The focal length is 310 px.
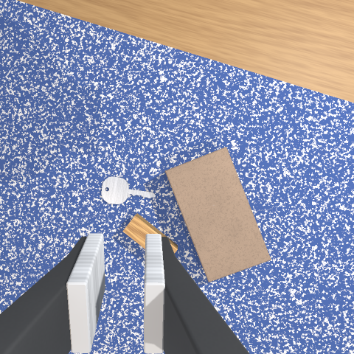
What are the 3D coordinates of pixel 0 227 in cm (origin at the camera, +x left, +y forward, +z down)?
(18.4, 30.3, 5.3)

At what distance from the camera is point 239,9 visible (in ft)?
1.003

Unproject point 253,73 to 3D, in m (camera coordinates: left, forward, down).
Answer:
(-0.074, 0.305, -0.101)

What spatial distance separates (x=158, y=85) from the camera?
0.304 metres

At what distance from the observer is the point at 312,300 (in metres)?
0.308

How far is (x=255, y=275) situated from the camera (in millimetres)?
307

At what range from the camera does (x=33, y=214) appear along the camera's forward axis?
303mm

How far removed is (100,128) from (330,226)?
0.244m

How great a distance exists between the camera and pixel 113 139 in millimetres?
304

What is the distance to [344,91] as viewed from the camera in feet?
1.011

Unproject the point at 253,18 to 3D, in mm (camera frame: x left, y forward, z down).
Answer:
(-73, 306, -154)

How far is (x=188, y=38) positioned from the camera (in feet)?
1.002

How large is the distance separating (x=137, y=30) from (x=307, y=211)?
0.244 metres

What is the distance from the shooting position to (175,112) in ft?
0.999
